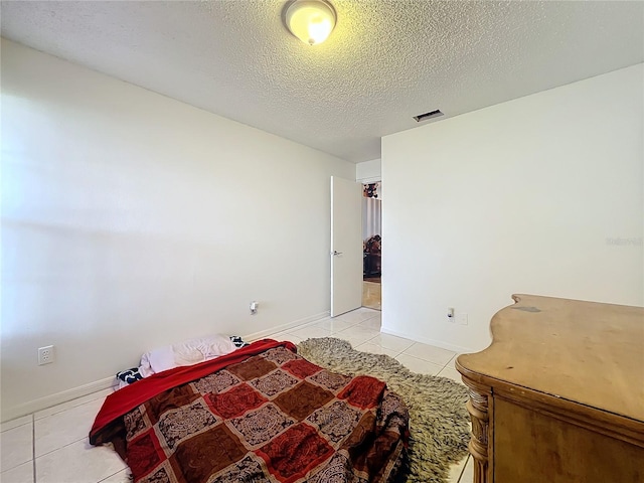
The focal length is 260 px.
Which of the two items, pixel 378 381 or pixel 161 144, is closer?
pixel 378 381

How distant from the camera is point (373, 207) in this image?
7953mm

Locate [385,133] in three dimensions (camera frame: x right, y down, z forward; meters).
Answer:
(0.77, -1.31, 3.16)

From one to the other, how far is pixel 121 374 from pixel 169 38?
245cm

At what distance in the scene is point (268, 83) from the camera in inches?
84.4

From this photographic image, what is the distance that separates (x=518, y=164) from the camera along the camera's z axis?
7.74 ft

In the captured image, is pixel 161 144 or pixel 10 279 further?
pixel 161 144

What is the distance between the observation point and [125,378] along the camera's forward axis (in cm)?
202

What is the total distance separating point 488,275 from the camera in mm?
2521

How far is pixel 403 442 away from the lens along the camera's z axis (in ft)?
4.48

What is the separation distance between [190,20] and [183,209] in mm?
1483

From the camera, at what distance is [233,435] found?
4.39 ft

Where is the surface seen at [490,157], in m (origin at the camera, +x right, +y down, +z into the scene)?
(1.62, -0.81, 2.51)

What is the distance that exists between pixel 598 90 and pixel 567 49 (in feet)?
1.91

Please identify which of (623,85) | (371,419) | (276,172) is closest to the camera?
(371,419)

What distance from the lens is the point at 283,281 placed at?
3.36 metres

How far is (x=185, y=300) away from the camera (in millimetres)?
2492

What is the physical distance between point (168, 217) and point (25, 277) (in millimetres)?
979

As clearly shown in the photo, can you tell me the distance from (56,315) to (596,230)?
160 inches

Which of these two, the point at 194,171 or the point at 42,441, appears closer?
the point at 42,441

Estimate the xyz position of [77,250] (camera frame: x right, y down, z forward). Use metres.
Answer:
(-1.82, 0.06, 1.95)

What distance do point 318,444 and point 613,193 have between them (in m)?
2.70

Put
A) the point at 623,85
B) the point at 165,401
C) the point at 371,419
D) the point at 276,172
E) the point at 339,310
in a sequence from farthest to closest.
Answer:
the point at 339,310 → the point at 276,172 → the point at 623,85 → the point at 165,401 → the point at 371,419
